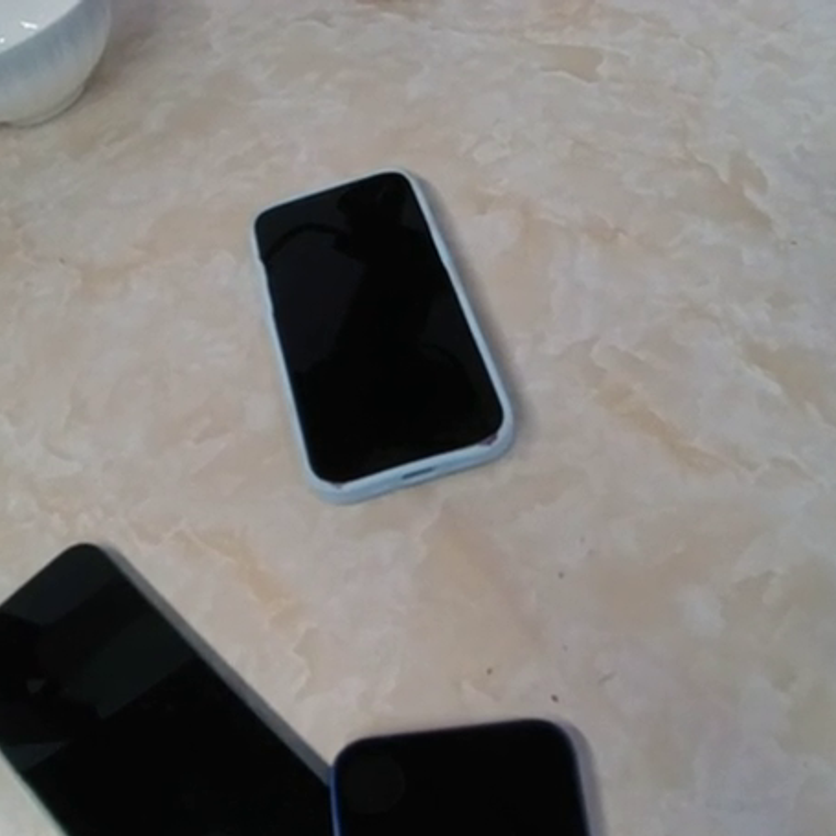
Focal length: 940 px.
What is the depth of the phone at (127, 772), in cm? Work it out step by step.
Physical span ≈ 7.2 cm
Edges: (66, 832), (230, 671)
Apparent span = sqrt((230 - 66)^2 + (832 - 671)^2) = 230 px
Distance = focal length * physical span / apparent span = 940 * 7.2 / 230 = 29.4 cm
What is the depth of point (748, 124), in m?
0.40
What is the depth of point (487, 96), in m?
0.43
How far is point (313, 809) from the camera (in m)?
0.26
